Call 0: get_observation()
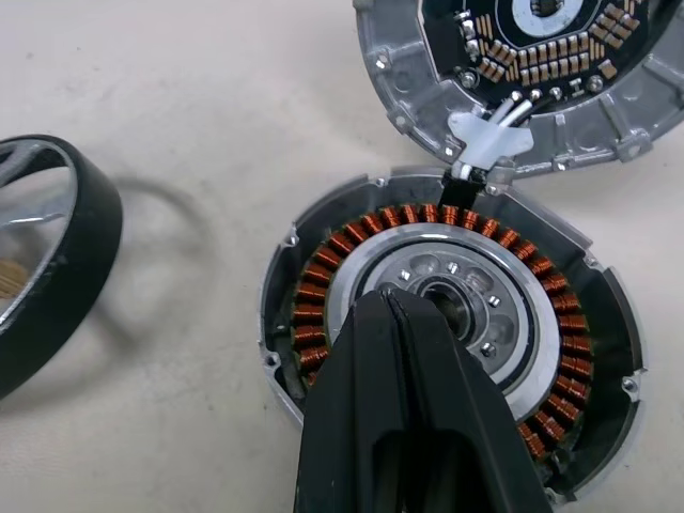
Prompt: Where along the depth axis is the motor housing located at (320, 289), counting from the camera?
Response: 11.1 centimetres

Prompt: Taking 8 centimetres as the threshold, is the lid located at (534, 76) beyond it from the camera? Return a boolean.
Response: true

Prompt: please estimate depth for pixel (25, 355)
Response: 9.5 centimetres

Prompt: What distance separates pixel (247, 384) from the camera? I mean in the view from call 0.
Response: 11.9 centimetres

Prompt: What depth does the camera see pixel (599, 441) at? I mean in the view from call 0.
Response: 9.2 centimetres

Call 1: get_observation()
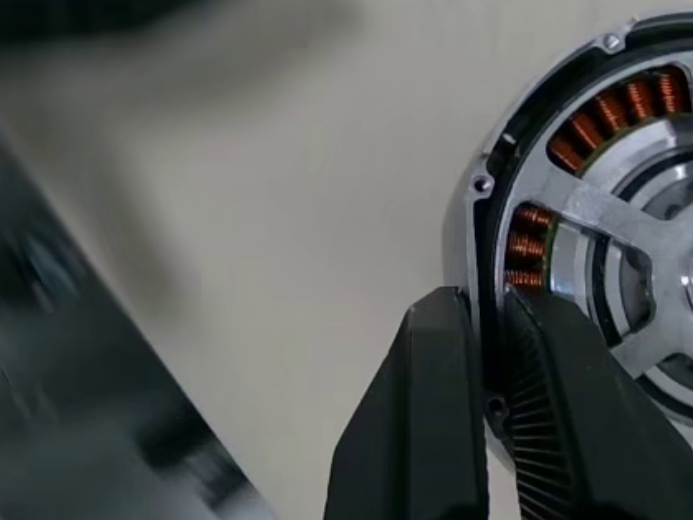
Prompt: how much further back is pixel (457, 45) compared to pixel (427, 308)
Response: 7.9 centimetres

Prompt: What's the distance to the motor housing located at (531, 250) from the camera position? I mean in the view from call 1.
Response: 9.7 centimetres

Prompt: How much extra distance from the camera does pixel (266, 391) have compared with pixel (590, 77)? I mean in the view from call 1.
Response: 5.8 centimetres

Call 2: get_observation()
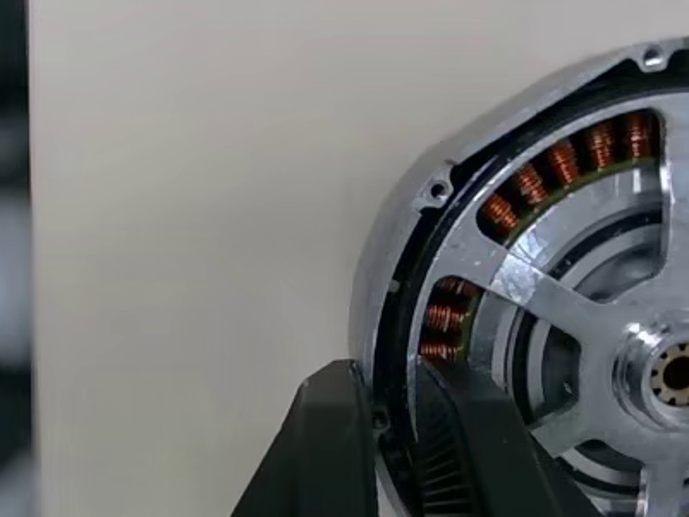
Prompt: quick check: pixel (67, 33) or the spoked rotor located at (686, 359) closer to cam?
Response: the spoked rotor located at (686, 359)

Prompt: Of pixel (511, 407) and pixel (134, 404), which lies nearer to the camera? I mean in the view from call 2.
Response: pixel (511, 407)

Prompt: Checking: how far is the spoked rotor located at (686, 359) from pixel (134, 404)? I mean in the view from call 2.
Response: 8.8 centimetres

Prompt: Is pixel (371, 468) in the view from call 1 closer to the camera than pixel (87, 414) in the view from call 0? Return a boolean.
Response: true

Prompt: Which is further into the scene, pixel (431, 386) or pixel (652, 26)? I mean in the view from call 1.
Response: pixel (652, 26)

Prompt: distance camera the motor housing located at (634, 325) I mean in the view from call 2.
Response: 9.3 centimetres

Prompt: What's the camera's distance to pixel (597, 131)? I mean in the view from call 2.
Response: 9.8 centimetres

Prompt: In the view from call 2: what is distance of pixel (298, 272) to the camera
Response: 12.0 centimetres

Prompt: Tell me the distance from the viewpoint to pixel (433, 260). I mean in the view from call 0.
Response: 11.6 centimetres

